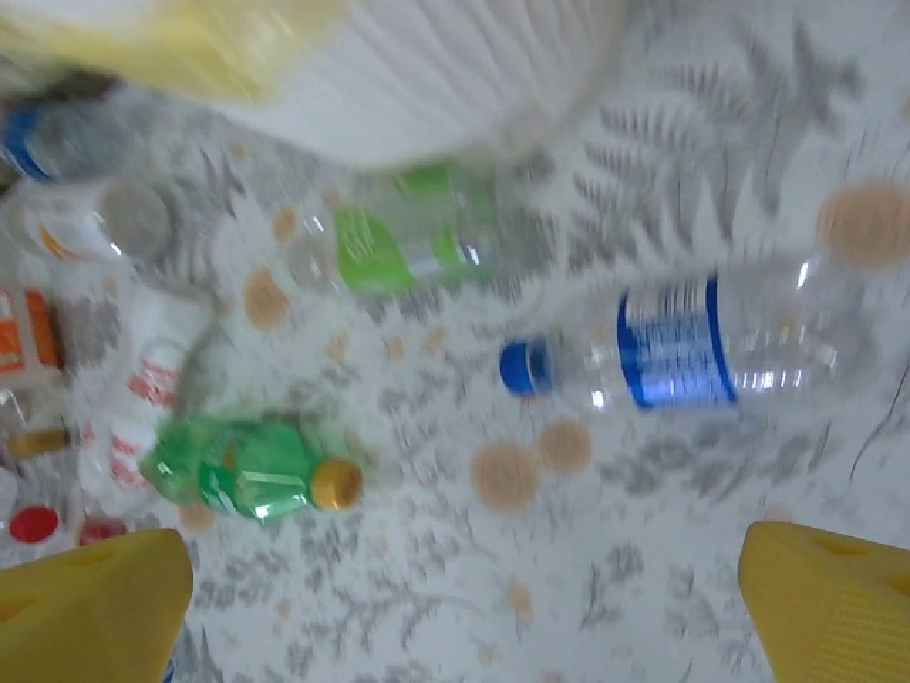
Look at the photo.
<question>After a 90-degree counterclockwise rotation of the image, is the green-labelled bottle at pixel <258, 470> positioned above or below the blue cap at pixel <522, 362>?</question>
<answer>below</answer>
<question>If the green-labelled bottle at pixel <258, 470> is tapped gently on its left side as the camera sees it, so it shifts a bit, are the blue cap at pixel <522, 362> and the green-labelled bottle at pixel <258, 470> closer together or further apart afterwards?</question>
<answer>closer together</answer>
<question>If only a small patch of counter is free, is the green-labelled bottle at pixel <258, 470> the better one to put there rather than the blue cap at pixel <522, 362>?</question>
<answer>no</answer>
